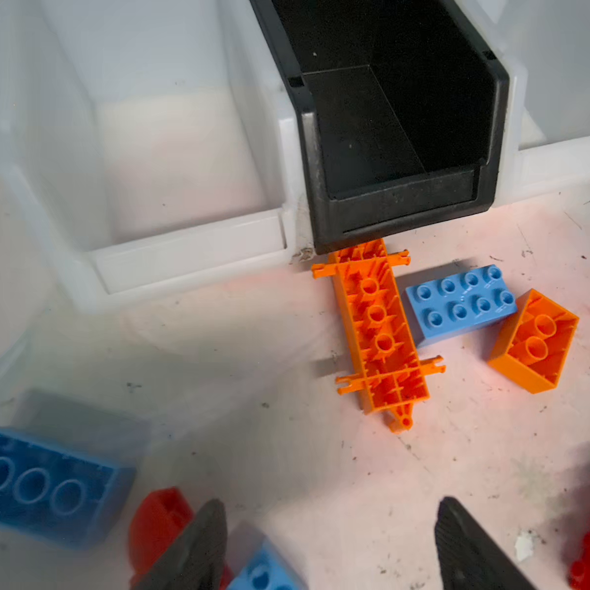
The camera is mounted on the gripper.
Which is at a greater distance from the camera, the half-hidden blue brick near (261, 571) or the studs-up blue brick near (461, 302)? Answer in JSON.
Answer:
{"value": "studs-up blue brick"}
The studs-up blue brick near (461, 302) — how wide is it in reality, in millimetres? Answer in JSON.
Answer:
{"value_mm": 34}
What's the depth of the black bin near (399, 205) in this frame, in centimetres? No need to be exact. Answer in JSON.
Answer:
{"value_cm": 19}
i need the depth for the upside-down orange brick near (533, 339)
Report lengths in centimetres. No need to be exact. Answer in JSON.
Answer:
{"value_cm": 19}
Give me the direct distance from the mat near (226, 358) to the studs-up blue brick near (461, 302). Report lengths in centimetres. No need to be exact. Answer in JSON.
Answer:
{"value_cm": 14}
